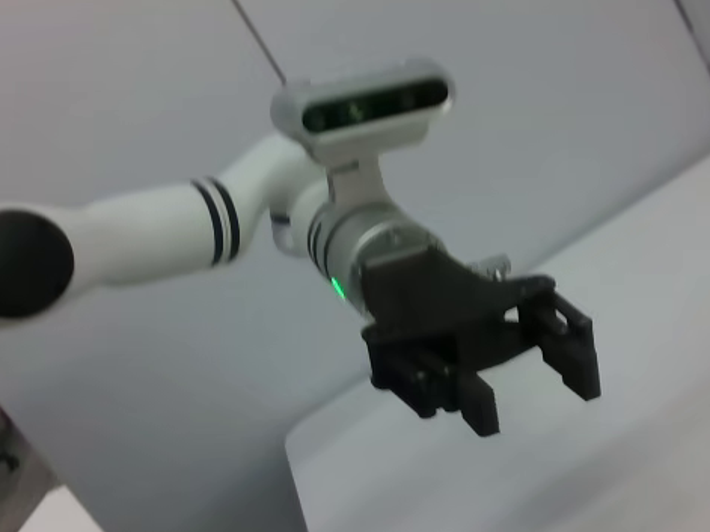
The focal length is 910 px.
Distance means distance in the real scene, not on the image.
Measure the straight-line distance from the spot at pixel 107,293 to the spot at pixel 85,492. -> The distance of the spot at pixel 107,293 from the spot at pixel 85,492 is about 20.6 centimeters.
Please tell me the depth of the spot at pixel 279,287 as seen from the camera. -> The spot at pixel 279,287 lies at roughly 93.0 centimeters from the camera.
Let me know the depth of the spot at pixel 107,293. -> The spot at pixel 107,293 has a depth from the camera of 89.2 centimeters.
The spot at pixel 85,492 vs the spot at pixel 665,507, which is nearer the lens? -> Of the spot at pixel 85,492 and the spot at pixel 665,507, the lower depth value goes to the spot at pixel 665,507.
what's the real distance the spot at pixel 36,531 to the spot at pixel 564,502 -> The 3D distance between the spot at pixel 36,531 and the spot at pixel 564,502 comes to 139.7 centimeters.
The spot at pixel 556,330 is how far from the spot at pixel 665,507? -> The vector from the spot at pixel 665,507 to the spot at pixel 556,330 has a length of 13.6 centimeters.
Guess how far the spot at pixel 556,330 is from the lens. -> The photo places the spot at pixel 556,330 at a depth of 48.0 centimeters.
